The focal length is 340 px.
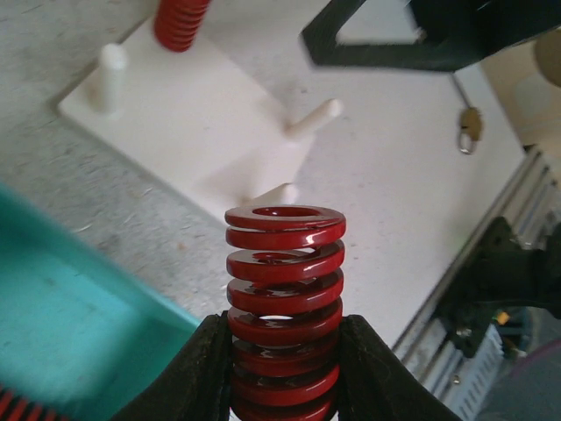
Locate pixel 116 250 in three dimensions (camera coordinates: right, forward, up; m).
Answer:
(-0.113, 0.225, -0.024)

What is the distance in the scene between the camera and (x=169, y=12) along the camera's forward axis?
0.711 ft

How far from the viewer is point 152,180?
241 millimetres

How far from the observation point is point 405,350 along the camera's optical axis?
0.340 m

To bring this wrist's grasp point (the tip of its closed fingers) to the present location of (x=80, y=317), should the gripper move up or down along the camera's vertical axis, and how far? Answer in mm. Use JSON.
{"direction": "down", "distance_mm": 28}

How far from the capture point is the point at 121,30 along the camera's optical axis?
25.2 cm

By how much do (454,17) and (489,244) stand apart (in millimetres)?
355

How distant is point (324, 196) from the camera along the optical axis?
322 millimetres

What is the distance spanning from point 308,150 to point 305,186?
33 millimetres

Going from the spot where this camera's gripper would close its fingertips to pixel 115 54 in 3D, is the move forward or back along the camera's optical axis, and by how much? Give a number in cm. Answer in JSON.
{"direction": "forward", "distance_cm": 7.5}

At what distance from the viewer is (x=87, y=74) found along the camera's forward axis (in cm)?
23.5

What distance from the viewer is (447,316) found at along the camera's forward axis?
37.0 centimetres

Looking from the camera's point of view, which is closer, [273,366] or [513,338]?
[273,366]

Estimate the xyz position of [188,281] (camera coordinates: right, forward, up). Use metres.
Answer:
(-0.070, 0.246, -0.048)

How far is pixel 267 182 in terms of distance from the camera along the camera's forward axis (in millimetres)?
278

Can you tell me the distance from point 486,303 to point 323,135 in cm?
26.5

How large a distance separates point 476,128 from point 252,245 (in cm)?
50.9

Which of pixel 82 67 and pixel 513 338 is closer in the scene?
pixel 82 67

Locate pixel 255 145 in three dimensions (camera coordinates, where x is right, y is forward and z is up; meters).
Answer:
(-0.025, 0.278, 0.056)

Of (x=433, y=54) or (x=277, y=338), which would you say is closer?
(x=277, y=338)

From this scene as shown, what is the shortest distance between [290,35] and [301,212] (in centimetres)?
29.9

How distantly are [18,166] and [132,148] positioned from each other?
6.6cm

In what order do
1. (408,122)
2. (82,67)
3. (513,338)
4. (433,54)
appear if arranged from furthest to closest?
(513,338) > (408,122) > (82,67) > (433,54)

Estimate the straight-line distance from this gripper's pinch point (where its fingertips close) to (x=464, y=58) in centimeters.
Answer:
15.1

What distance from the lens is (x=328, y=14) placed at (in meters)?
0.134

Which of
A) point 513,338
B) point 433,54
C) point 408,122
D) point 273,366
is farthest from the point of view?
point 513,338

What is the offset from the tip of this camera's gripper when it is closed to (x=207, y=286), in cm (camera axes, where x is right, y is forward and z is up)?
(-5.9, 15.6, -1.9)
